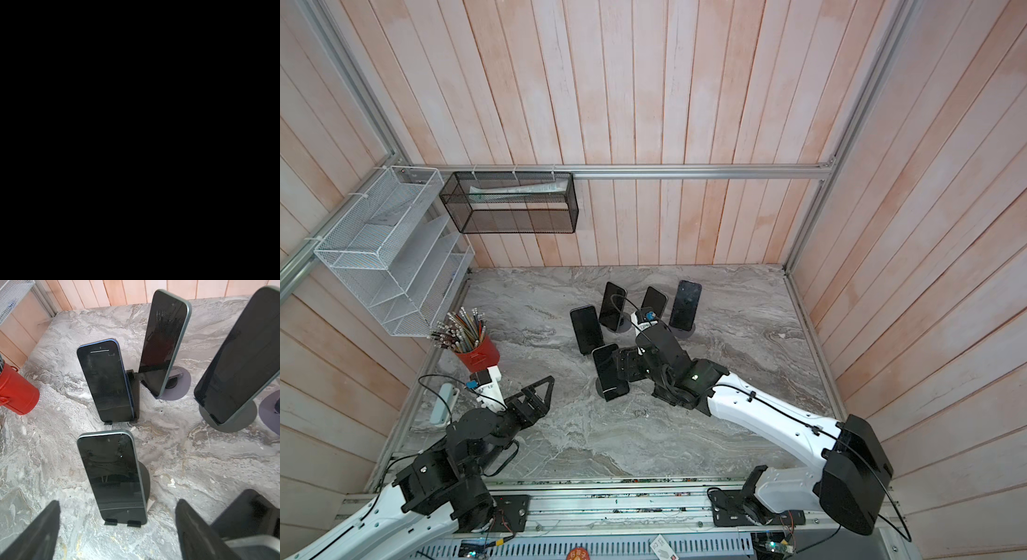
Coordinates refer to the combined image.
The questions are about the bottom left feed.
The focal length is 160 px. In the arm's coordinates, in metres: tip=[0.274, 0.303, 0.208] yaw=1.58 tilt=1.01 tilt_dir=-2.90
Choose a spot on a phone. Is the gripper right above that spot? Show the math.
Phone: pixel (112, 478)
Spot straight below the gripper: (157, 509)
Error right in the picture: about -0.041 m
Error up in the picture: about 0.034 m
Picture right, in the arm's axes = (cos(yaw), sin(yaw)) = (cos(1.58), sin(1.58)) = (-0.009, 1.000)
Picture up, in the arm's axes = (-sin(yaw), cos(yaw)) = (-1.000, -0.009)
Move = error right * picture right + error up * picture up = -0.041 * (-0.009, 1.000) + 0.034 * (-1.000, -0.009) = (-0.034, -0.041) m
Goal = tip + move = (0.274, 0.303) + (-0.034, -0.041) = (0.240, 0.262) m
Length of the move = sqrt((-0.034)^2 + (-0.041)^2) = 0.053 m
Lined up (within 0.02 m)? 0.053 >= 0.02, so no
